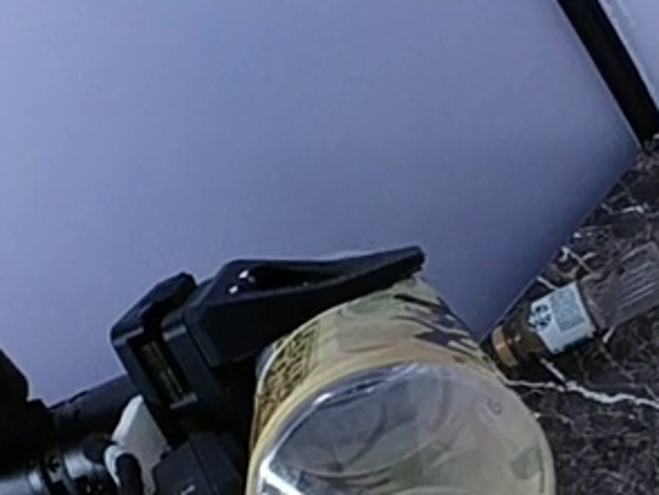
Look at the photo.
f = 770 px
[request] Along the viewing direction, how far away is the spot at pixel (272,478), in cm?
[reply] 14.2 centimeters
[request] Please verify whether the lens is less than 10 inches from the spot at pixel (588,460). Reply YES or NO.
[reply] NO
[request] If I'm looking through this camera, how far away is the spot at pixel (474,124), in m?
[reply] 0.770 meters
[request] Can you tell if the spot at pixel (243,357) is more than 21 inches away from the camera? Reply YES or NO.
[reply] NO
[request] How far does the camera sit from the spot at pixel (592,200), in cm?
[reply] 86.0 centimeters
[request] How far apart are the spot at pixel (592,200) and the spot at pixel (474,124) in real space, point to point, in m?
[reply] 0.197 meters
